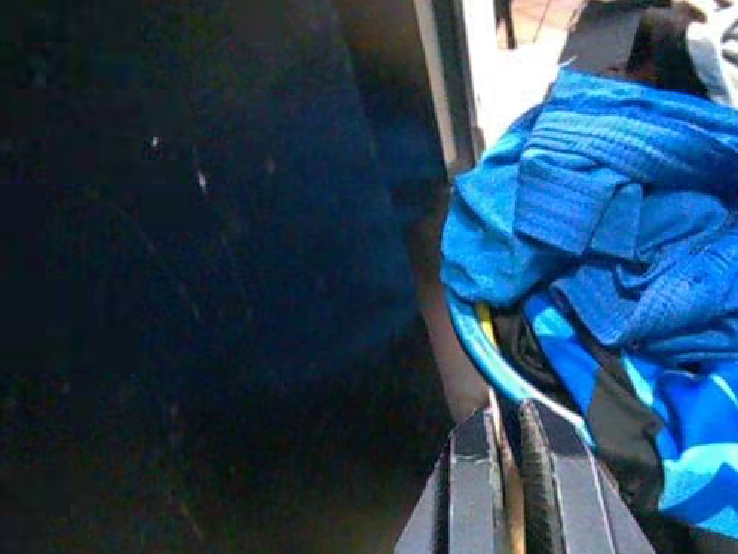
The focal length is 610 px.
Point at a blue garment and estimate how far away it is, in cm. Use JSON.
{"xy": [701, 230], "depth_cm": 33.4}
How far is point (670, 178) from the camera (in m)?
0.325
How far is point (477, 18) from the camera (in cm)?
120.6
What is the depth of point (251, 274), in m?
0.200
